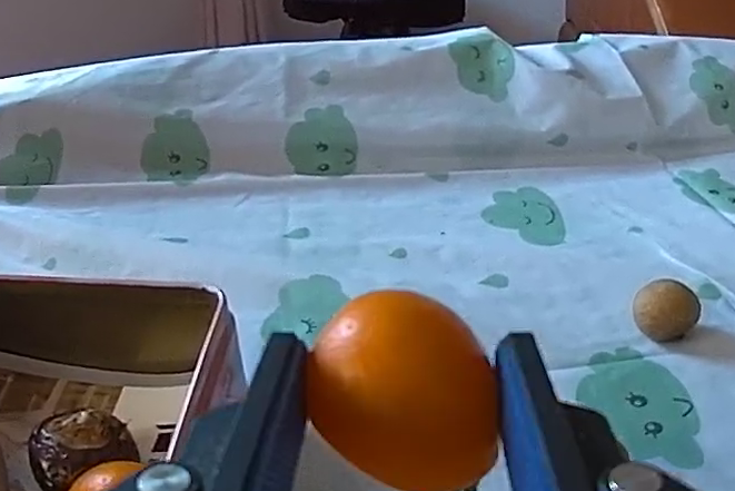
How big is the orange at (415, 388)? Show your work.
True size: about 3.1 cm
Endpoints: (346, 458), (471, 332)
Apparent size = sqrt((471 - 346)^2 + (458 - 332)^2) = 177 px
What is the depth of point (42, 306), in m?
0.228
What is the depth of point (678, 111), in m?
0.442
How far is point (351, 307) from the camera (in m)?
0.118
